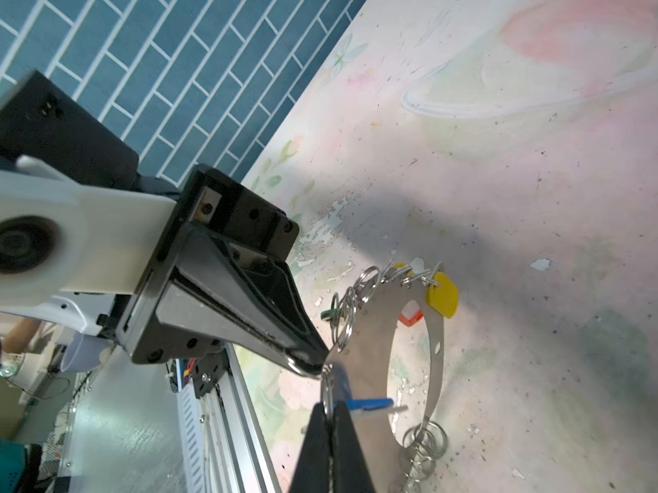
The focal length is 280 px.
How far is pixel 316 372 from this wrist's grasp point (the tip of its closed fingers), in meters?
0.02

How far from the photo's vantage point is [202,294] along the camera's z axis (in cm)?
11.9

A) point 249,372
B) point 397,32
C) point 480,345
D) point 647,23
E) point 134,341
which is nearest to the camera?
point 134,341

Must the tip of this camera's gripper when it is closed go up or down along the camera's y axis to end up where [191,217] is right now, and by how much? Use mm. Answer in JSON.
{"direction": "up", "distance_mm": 67}

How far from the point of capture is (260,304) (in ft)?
0.35

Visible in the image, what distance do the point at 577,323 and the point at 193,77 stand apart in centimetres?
69.3

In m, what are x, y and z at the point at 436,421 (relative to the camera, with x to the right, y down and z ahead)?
(0.084, 0.128, 0.214)

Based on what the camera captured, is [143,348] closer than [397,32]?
Yes

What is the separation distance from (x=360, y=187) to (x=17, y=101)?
31.7 centimetres

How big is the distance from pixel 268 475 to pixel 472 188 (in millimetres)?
288

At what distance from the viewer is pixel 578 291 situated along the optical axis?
0.644 feet

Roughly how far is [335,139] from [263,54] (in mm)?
309

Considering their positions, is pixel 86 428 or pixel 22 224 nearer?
pixel 22 224

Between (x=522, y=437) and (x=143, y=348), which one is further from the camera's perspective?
(x=522, y=437)

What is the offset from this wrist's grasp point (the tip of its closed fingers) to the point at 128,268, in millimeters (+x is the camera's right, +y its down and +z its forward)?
(-92, -44, 36)

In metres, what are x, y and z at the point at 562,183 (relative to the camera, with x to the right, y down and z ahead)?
(0.192, -0.049, 0.232)

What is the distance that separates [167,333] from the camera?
13.2 centimetres

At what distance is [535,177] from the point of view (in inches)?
9.74

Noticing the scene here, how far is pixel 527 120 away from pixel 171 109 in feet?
2.02

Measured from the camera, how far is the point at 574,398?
17.4 centimetres

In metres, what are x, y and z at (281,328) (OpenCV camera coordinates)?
(-0.018, 0.030, 0.106)

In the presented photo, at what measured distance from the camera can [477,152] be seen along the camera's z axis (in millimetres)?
293

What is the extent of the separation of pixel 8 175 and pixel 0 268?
0.075 ft

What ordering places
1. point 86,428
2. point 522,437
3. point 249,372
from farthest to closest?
point 86,428, point 249,372, point 522,437

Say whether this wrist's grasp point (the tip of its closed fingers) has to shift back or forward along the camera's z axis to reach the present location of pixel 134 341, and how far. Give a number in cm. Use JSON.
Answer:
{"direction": "forward", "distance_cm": 3.5}

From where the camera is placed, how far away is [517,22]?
0.34m

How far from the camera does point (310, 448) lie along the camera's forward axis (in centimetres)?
6.7
